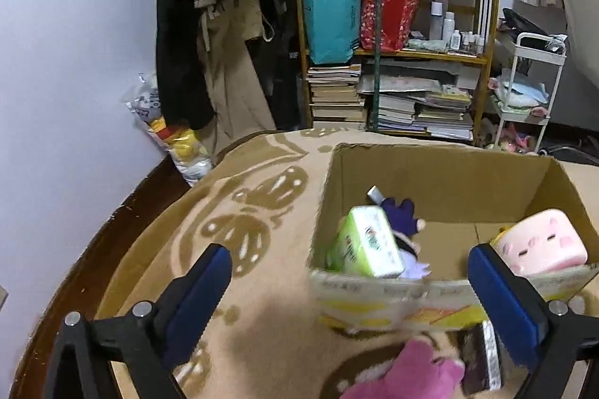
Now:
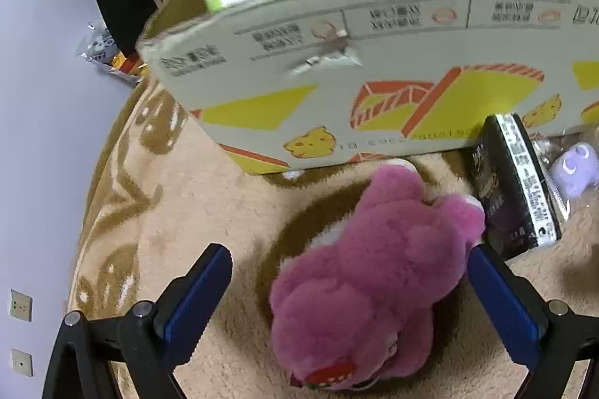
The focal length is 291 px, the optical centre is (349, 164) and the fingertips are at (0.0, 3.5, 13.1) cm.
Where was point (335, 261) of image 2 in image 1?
[384, 388]
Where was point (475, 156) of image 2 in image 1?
[465, 338]
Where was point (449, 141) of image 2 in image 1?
[452, 327]
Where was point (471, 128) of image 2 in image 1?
[467, 323]
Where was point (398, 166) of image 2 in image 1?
[422, 340]
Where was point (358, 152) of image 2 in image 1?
[399, 327]
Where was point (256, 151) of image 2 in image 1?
[340, 319]
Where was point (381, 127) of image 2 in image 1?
[419, 320]
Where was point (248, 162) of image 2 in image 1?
[330, 321]
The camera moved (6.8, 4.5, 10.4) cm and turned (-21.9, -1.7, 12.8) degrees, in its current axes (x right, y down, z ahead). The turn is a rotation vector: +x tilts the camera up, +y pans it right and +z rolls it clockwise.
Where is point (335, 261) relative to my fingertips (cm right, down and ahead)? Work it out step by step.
Match in image 1: (384, 388)
Lens distortion: too large to triangulate
Depth by eye ≈ 11.5 cm
Right of the camera ≈ -0.6 cm
Down from the camera ≈ 4.0 cm
Offset = (right, down, depth) - fingertips = (-0.6, 4.0, 11.5) - (0.0, 3.5, 13.1) = (-0.6, 0.5, -1.6) cm
If I closed now, would that point be between the fingertips? yes
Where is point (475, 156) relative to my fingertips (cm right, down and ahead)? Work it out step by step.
Match in image 1: (465, 338)
Lens distortion: too large to triangulate
Depth by eye ≈ 14.7 cm
Right of the camera ≈ 6.8 cm
Down from the camera ≈ -0.4 cm
Offset = (right, down, depth) - fingertips = (6.8, -0.4, 14.7) - (0.0, 3.5, 13.1) = (6.8, -3.9, 1.6) cm
If I closed now, would that point be between the fingertips? no
